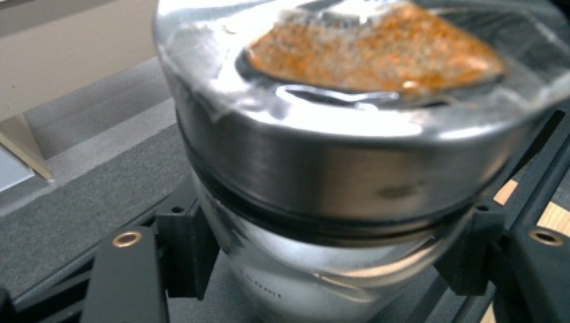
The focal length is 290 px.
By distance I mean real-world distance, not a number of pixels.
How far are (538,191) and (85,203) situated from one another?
4.481 ft

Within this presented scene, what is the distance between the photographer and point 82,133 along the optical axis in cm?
142.8

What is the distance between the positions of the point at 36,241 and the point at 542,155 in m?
1.41

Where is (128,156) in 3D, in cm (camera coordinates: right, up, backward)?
(-69.9, 2.2, -129.5)

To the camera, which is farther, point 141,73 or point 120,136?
point 141,73

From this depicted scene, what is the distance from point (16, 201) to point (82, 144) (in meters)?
0.34

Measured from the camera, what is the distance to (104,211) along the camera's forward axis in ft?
3.69

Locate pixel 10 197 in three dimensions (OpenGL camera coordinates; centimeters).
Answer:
(-118.6, -15.2, -124.9)

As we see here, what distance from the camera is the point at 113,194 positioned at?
117.3cm

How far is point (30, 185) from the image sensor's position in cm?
128.5

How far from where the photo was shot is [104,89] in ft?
5.38

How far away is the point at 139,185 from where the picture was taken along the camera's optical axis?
120.1 cm

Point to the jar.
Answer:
(336,167)

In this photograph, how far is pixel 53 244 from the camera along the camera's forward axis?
3.425ft

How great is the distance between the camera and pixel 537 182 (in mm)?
186

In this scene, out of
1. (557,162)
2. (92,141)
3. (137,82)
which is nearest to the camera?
(557,162)

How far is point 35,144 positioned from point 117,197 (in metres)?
0.63

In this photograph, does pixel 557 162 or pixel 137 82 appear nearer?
pixel 557 162
